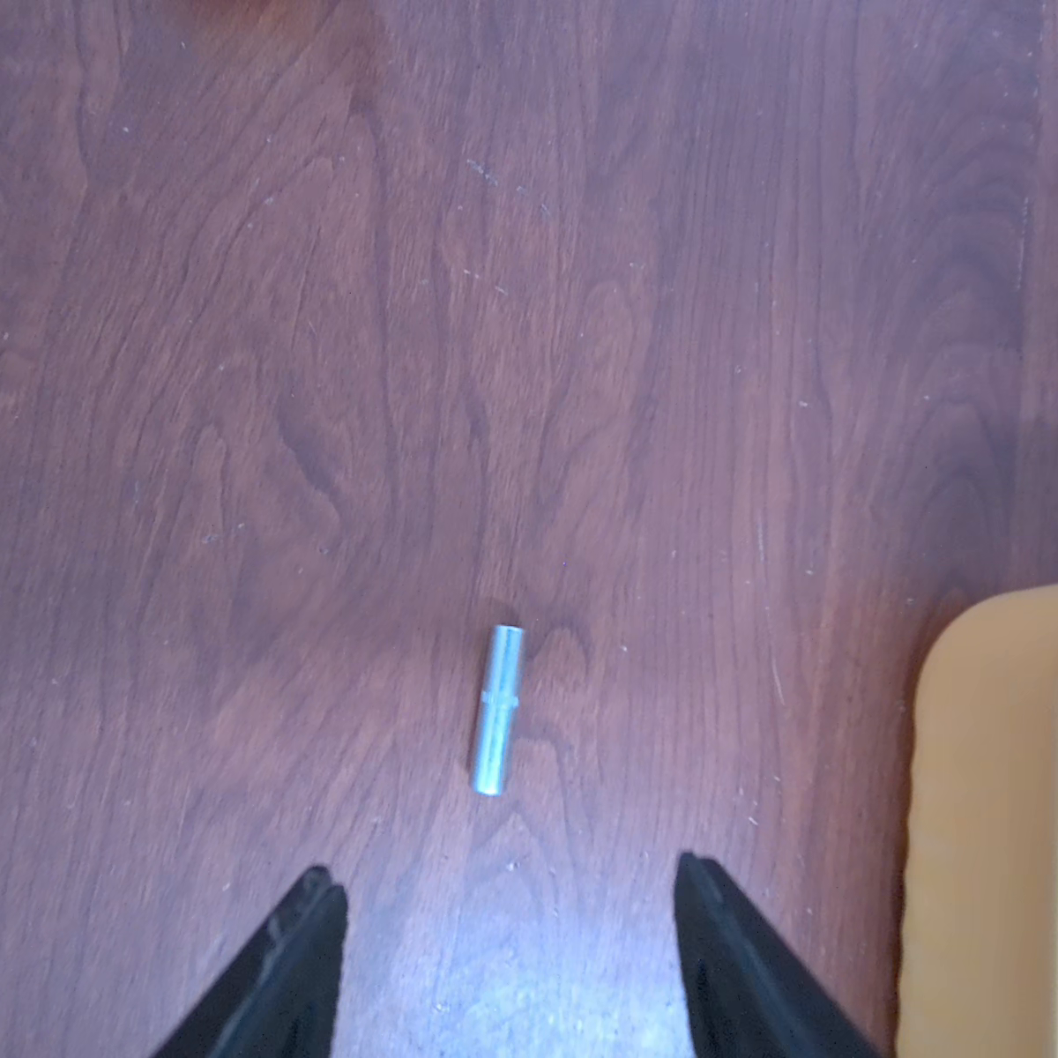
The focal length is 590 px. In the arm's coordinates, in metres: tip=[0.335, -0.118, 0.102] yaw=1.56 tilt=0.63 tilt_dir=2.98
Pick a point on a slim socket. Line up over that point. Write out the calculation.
Slim socket: at (500, 711)
Spot straight below the gripper: (490, 757)
Offset right in the picture ≈ 0.003 m
Offset up in the picture ≈ 0.013 m
Picture right, in the arm's axes = (cos(yaw), sin(yaw)) = (cos(1.56), sin(1.56)) = (0.011, 1.000)
Picture up, in the arm's axes = (-sin(yaw), cos(yaw)) = (-1.000, 0.011)
Move = offset right · picture right + offset up · picture up = 0.003 · (0.011, 1.000) + 0.013 · (-1.000, 0.011) = (-0.013, 0.003) m
New position = tip + move = (0.335, -0.118) + (-0.013, 0.003) = (0.322, -0.115) m
Distance to move = √((-0.013)² + 0.003²) = 0.013 m
Already lined up (within 0.02 m)? 0.013 < 0.02, so yes
